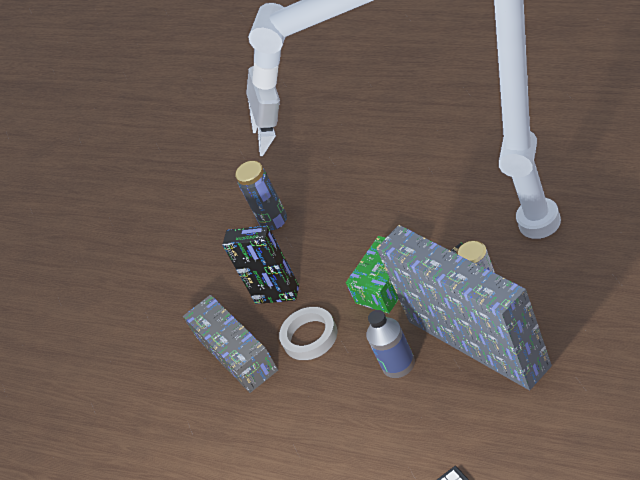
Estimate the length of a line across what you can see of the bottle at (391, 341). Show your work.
True span ≈ 5.9 cm
Edge pixels: (373, 351), (403, 335)
Apparent span = √((403 − 373)² + (351 − 335)²) = 34 px
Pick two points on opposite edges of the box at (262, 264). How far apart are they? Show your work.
True span ≈ 9.4 cm
Edge pixels: (240, 276), (282, 254)
Apparent span = √((282 − 240)² + (276 − 254)²) = 47 px
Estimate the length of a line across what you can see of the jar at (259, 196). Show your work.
True span ≈ 5.7 cm
Edge pixels: (248, 202), (274, 189)
Apparent span = √((274 − 248)² + (202 − 189)²) = 29 px
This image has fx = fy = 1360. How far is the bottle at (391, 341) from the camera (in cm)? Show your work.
Depth = focal length × true span ÷ apparent span = 1360 × 5.9 ÷ 34 = 236.0 cm
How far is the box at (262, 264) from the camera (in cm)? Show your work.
Depth = focal length × true span ÷ apparent span = 1360 × 9.4 ÷ 47 = 272.0 cm
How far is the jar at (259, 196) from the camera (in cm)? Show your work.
Depth = focal length × true span ÷ apparent span = 1360 × 5.7 ÷ 29 = 267.3 cm
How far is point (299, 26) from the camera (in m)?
2.291
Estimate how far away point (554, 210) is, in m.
2.494
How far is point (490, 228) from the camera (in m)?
2.564
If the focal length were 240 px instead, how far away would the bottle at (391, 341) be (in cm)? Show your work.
Depth = focal length × true span ÷ apparent span = 240 × 5.9 ÷ 34 = 41.6 cm
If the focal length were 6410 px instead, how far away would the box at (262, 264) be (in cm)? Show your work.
Depth = focal length × true span ÷ apparent span = 6410 × 9.4 ÷ 47 = 1282.0 cm
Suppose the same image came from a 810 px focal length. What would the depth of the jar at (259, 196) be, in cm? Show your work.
Depth = focal length × true span ÷ apparent span = 810 × 5.7 ÷ 29 = 159.2 cm
